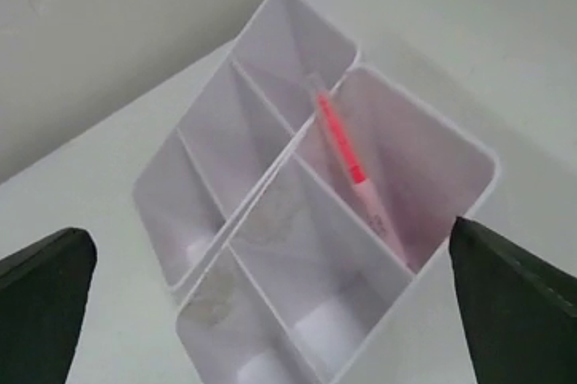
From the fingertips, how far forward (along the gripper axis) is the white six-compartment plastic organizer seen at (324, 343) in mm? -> 63
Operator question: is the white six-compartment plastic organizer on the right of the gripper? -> Yes.
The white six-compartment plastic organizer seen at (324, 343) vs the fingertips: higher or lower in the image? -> Lower.
